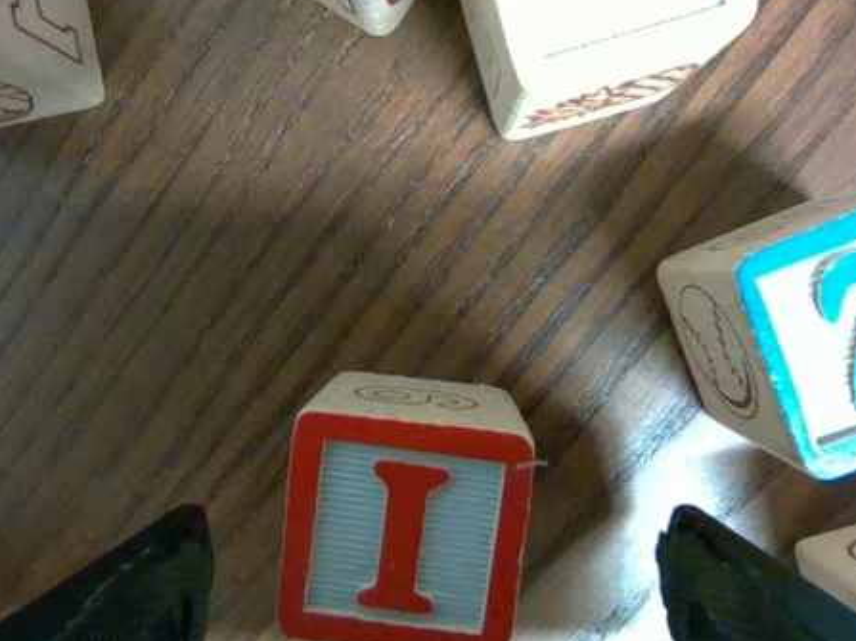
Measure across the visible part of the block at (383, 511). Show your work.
Actual span: about 3.0 cm
Edge pixels: (287, 502), (525, 526)
Span in the image = sqrt((525 - 287)^2 + (526 - 502)^2) = 239 px
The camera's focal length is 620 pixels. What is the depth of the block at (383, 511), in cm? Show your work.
Depth = focal length * actual span / span in the image = 620 * 3.0 / 239 = 7.8 cm
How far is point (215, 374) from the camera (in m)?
0.107
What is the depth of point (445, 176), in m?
0.104
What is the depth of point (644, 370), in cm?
10.6
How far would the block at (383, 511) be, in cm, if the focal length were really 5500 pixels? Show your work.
Depth = focal length * actual span / span in the image = 5500 * 3.0 / 239 = 69.0 cm
